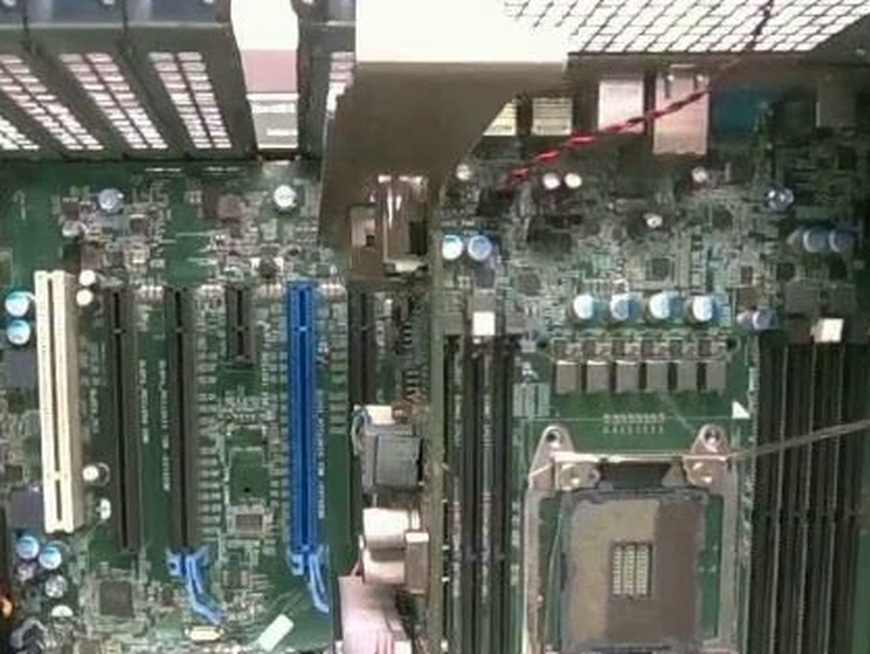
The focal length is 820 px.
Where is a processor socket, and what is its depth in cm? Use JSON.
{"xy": [627, 530], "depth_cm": 28.7}
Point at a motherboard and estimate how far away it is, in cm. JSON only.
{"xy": [177, 361], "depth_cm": 27.4}
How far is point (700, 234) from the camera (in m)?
0.280
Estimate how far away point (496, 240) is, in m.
0.279
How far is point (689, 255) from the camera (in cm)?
28.1
